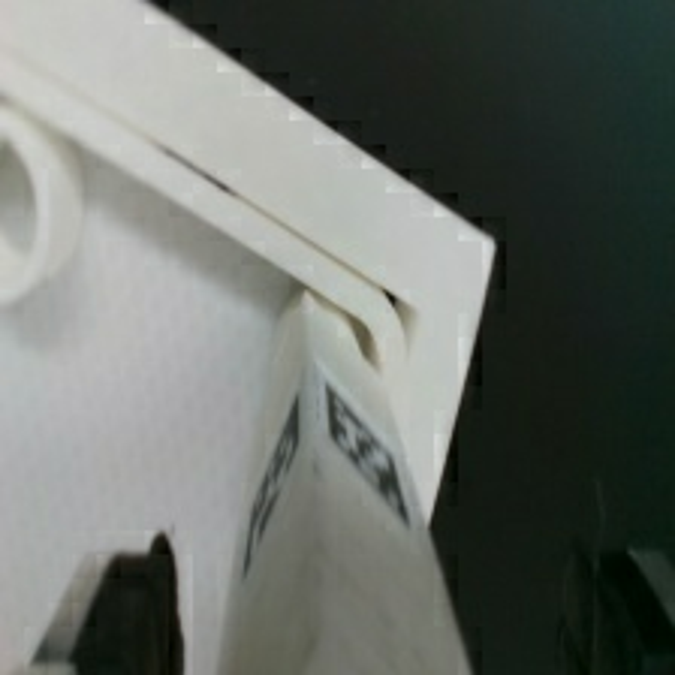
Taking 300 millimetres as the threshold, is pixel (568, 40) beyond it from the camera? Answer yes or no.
No.

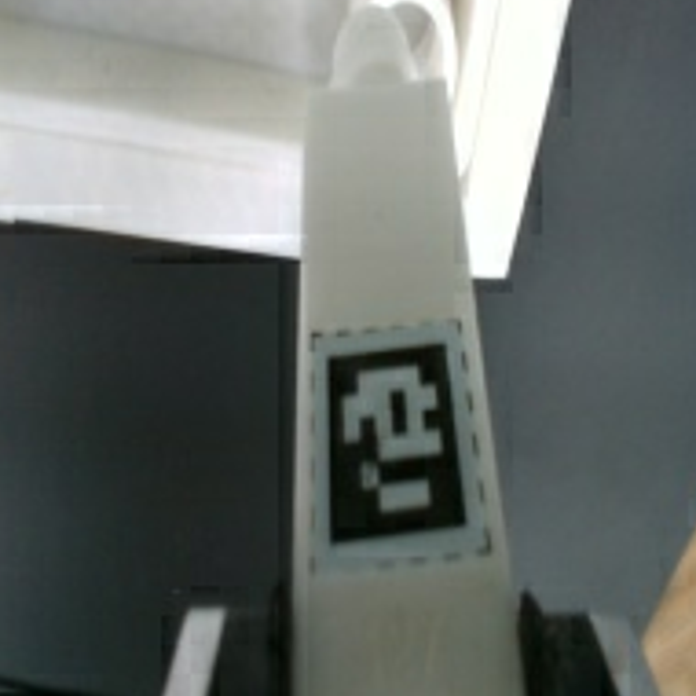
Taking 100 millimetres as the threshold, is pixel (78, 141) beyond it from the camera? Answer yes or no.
Yes.

